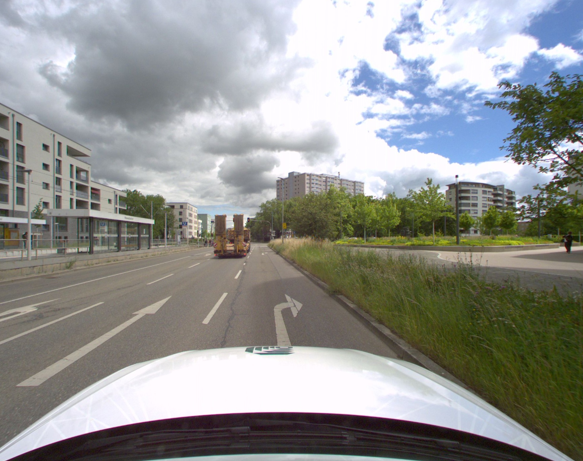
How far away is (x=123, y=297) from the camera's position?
740 cm

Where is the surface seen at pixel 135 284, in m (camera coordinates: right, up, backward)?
(-5.52, -1.88, -9.70)

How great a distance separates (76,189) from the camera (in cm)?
5098

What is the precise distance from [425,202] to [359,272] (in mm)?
23003

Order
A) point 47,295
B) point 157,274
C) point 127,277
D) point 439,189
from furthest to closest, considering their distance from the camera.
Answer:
point 439,189 > point 157,274 > point 127,277 > point 47,295

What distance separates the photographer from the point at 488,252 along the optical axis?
2286 cm

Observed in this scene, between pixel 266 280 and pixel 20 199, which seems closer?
pixel 266 280

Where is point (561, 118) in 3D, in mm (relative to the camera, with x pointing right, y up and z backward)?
(2903, 1198, -3476)

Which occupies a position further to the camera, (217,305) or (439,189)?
(439,189)

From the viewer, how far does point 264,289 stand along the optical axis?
8675 millimetres

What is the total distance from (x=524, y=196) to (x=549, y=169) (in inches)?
19.0

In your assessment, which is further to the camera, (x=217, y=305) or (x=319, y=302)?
(x=319, y=302)

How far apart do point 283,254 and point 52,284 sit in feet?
51.3

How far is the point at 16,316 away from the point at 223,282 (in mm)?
5622

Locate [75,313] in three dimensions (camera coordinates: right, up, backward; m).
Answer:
(-4.59, -1.75, -5.73)

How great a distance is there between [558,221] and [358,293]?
124 inches

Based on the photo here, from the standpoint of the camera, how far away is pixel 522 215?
4.66 m

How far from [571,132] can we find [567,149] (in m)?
1.20

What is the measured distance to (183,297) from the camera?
7.53 meters

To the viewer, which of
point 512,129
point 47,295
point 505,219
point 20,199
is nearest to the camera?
point 512,129

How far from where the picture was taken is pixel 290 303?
674 cm

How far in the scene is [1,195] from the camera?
1307 inches

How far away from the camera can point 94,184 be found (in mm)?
53582
